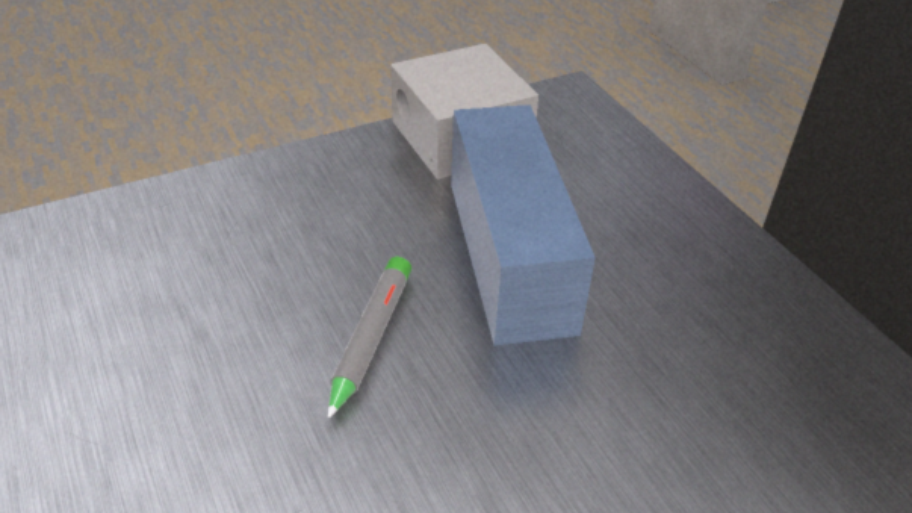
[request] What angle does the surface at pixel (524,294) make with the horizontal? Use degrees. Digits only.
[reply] 90
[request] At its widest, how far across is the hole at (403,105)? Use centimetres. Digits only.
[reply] 2.1
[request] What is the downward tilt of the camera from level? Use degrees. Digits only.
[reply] 43
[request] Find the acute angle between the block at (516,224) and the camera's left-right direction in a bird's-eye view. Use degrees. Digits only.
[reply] 80
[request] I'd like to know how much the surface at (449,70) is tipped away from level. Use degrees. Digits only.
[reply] 0
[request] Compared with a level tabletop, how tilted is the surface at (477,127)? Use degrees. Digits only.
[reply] 0
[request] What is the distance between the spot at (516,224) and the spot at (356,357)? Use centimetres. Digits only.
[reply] 9.6
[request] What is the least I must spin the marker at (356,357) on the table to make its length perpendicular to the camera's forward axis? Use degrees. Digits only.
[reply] 75
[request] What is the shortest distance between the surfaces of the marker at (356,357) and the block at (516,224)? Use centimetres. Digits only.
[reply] 3.3
